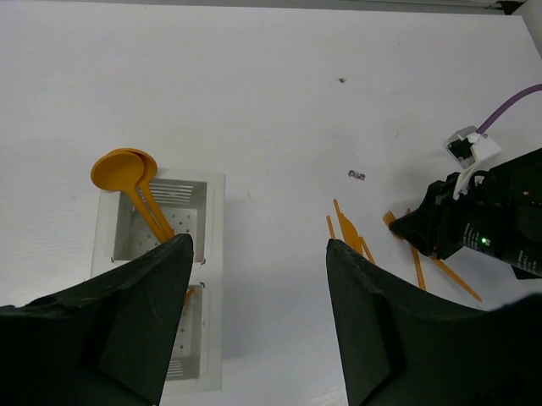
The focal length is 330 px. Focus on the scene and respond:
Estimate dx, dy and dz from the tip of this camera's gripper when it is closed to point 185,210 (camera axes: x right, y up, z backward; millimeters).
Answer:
(-97, 12, -250)

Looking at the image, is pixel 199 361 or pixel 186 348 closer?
pixel 199 361

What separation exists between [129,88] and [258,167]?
20.5cm

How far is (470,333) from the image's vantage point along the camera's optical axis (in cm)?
4.5

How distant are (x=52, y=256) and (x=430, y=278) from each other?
1.666ft

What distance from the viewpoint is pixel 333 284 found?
0.132 m

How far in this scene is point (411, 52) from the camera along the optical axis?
0.618m

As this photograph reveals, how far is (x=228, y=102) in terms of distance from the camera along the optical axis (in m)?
0.484

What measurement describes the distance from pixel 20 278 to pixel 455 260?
58.6 centimetres

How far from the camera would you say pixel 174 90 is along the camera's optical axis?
465 millimetres

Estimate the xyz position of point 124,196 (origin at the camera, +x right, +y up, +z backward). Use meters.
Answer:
(-0.131, 0.008, -0.294)

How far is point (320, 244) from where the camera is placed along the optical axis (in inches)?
18.33

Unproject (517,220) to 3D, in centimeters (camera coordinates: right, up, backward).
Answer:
(23.3, -1.4, -31.0)

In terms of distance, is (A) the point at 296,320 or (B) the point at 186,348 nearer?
(B) the point at 186,348

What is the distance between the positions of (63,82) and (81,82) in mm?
22

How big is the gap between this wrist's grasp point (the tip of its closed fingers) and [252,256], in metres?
0.290

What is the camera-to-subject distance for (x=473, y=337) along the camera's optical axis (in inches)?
1.79

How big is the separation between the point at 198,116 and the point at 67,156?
0.173m

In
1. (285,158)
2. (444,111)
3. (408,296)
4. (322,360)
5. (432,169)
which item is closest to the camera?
(408,296)

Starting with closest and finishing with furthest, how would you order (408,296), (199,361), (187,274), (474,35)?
1. (408,296)
2. (187,274)
3. (199,361)
4. (474,35)

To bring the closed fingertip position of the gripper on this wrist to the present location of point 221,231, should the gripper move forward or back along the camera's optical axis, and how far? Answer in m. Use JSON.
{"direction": "forward", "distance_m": 0.153}

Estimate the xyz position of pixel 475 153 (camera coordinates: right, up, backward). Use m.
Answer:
(0.220, 0.056, -0.354)

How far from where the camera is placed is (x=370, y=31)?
60.3 centimetres

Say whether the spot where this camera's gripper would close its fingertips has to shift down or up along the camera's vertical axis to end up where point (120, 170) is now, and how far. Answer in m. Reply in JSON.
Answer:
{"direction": "up", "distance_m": 0.045}

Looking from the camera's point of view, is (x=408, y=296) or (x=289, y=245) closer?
(x=408, y=296)

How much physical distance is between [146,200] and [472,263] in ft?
1.643

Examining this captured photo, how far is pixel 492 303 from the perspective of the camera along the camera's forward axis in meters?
0.521
